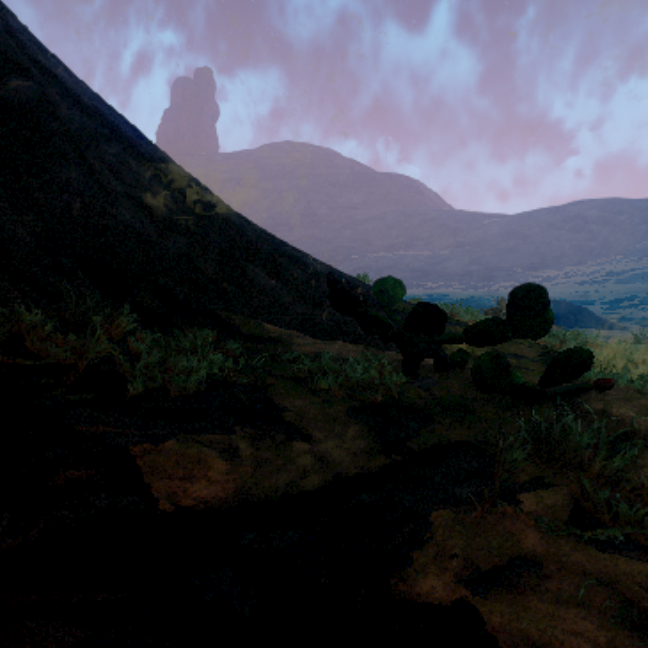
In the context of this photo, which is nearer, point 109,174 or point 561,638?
point 561,638

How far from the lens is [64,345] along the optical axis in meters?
2.32

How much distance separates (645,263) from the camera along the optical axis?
256ft

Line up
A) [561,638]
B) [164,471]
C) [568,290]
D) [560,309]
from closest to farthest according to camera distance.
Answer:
[561,638], [164,471], [560,309], [568,290]

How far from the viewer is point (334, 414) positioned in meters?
2.21

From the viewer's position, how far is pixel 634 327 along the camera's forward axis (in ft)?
146

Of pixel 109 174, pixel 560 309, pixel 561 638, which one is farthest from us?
pixel 560 309

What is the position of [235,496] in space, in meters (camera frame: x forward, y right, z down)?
(1.70, -0.27, 0.52)

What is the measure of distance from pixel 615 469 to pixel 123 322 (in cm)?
208

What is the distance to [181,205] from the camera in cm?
460

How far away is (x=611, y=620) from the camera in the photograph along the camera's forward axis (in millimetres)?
1224

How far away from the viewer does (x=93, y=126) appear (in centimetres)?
433

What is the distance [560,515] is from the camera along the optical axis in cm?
164

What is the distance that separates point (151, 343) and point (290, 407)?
721mm

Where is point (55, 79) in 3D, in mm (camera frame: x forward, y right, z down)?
(4372, -2116, -1926)

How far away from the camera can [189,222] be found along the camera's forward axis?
448cm

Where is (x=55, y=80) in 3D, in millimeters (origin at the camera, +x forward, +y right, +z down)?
(4353, -2107, -1904)

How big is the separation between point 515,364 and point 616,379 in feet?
5.07

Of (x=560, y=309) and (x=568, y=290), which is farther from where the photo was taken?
(x=568, y=290)

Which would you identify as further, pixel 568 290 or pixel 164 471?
pixel 568 290

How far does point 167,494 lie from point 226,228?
11.9 ft

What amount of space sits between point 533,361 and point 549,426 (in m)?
3.40

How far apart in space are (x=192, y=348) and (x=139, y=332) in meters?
0.28
